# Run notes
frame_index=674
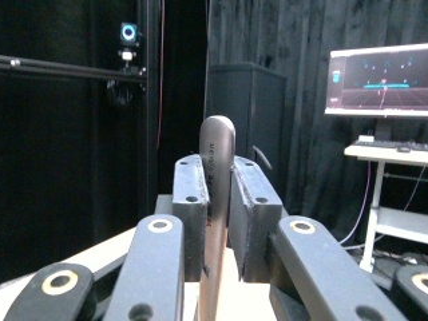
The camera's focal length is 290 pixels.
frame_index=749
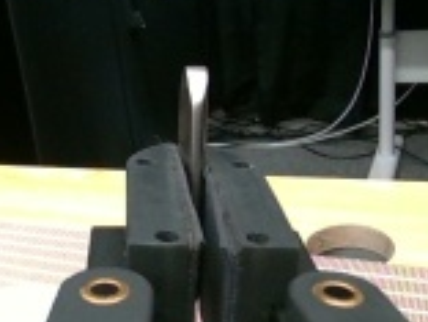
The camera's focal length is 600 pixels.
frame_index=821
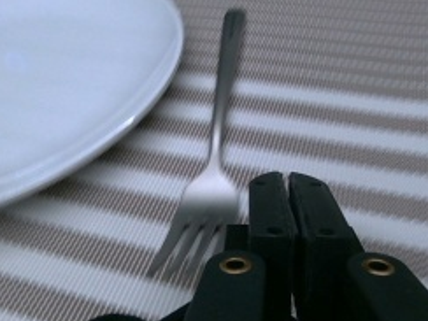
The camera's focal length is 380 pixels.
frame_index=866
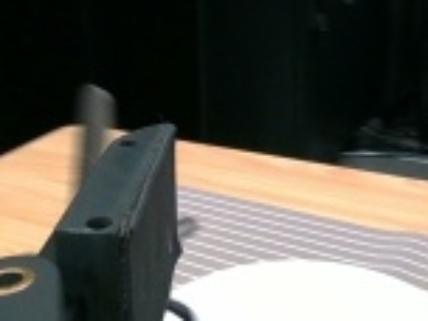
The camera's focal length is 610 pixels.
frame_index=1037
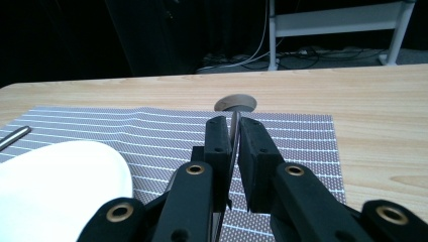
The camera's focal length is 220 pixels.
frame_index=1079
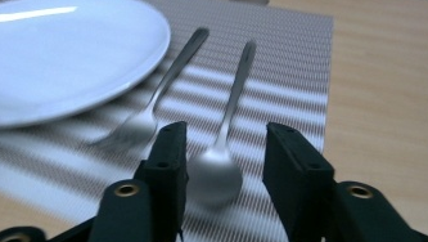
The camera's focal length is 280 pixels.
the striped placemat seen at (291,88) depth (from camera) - 0.2 m
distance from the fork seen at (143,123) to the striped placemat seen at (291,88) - 0.1 m
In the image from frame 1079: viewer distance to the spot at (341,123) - 0.2 m
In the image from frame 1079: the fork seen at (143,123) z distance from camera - 0.2 m
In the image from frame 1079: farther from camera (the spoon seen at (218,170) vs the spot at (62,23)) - The spot at (62,23)
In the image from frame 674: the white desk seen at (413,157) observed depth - 1.3 m
